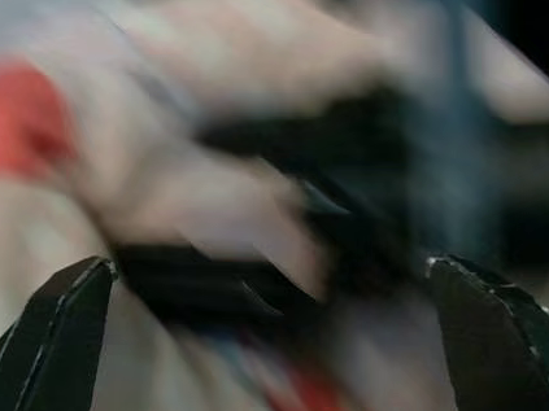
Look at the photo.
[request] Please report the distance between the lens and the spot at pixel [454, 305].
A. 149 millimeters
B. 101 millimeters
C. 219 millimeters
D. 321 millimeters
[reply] B. 101 millimeters
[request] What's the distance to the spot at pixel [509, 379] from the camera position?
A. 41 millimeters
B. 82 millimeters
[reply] B. 82 millimeters
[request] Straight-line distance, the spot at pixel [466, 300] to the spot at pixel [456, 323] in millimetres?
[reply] 6 millimeters
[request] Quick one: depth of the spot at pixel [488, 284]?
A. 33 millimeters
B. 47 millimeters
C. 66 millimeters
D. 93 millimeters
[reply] D. 93 millimeters
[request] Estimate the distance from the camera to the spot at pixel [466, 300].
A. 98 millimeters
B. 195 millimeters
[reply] A. 98 millimeters
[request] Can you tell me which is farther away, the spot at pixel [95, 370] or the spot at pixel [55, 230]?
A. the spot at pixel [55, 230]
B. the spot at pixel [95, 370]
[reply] A. the spot at pixel [55, 230]
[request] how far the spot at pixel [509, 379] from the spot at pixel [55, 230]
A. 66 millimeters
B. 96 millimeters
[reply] B. 96 millimeters
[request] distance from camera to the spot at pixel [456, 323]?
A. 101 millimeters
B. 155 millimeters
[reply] A. 101 millimeters
